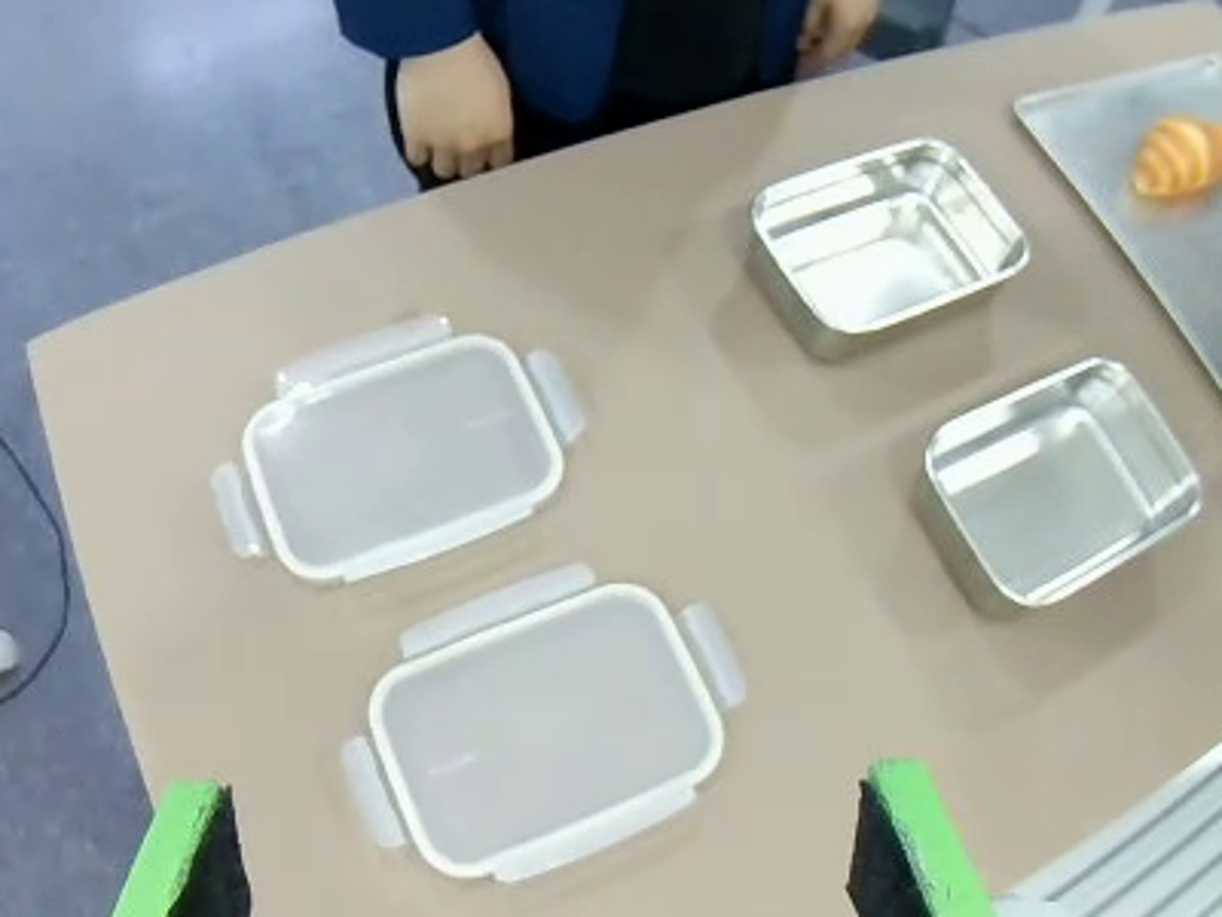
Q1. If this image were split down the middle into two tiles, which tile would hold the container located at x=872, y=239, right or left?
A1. Right

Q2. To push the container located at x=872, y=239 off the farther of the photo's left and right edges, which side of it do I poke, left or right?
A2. Right

